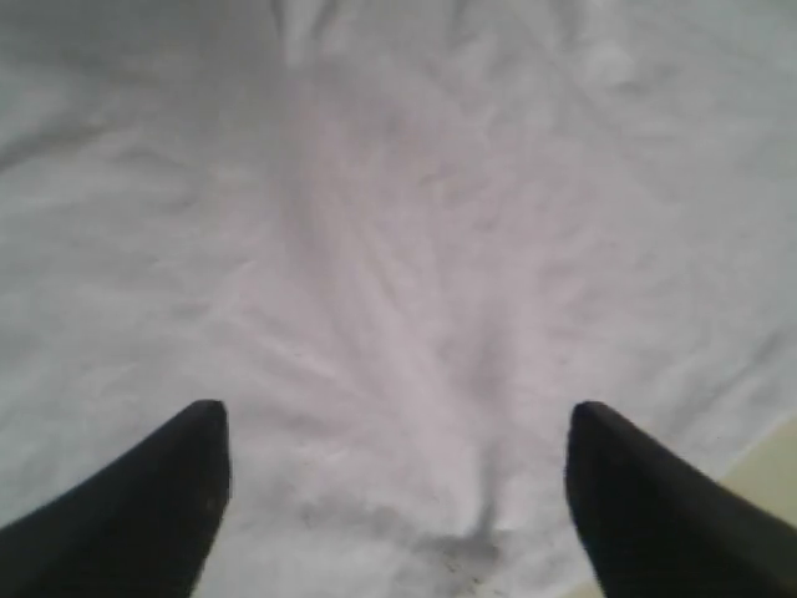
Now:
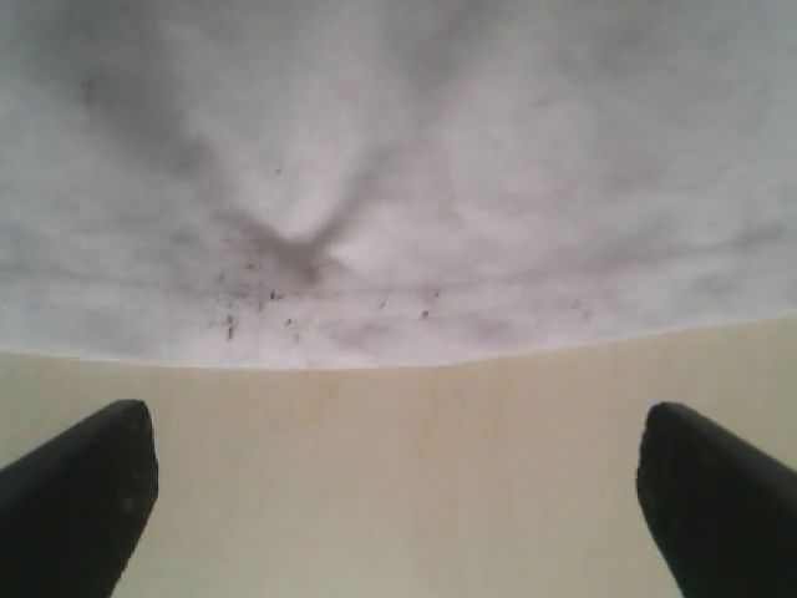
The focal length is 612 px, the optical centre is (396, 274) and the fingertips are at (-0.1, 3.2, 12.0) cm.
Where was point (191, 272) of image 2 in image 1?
[418, 596]
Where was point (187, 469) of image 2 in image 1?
out of view
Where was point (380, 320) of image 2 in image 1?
[554, 554]
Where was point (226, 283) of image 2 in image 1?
[442, 590]
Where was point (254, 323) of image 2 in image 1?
out of view
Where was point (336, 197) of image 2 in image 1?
[479, 491]
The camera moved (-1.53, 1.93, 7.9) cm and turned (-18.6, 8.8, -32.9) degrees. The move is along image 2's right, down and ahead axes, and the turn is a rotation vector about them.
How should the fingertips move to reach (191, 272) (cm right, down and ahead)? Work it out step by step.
Match in image 1: (418, 596)
Lens distortion: too large to triangulate
Depth ≈ 15.2 cm
Right of the camera = (x − centre x) × depth / focal length = (191 − 396) × 15.2 / 612 = -5.1 cm
Down from the camera = (y − centre y) × depth / focal length = (272 − 274) × 15.2 / 612 = 0.0 cm
Offset = (right, down, depth) − fingertips = (-5.1, 0.0, 15.2) − (-0.1, 3.2, 12.0) = (-5.0, -3.2, 3.2) cm
Is that point where the fingertips would close? no
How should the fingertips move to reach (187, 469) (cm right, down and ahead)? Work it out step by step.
Match in image 1: out of view, so can't triangulate
Depth ≈ 16.0 cm
Right of the camera = (x − centre x) × depth / focal length = (187 − 396) × 16.0 / 612 = -5.5 cm
Down from the camera = (y − centre y) × depth / focal length = (469 − 274) × 16.0 / 612 = 5.1 cm
Offset = (right, down, depth) − fingertips = (-5.5, 5.1, 16.0) − (-0.1, 3.2, 12.0) = (-5.4, 1.9, 4.0) cm
Is that point where the fingertips would close? no
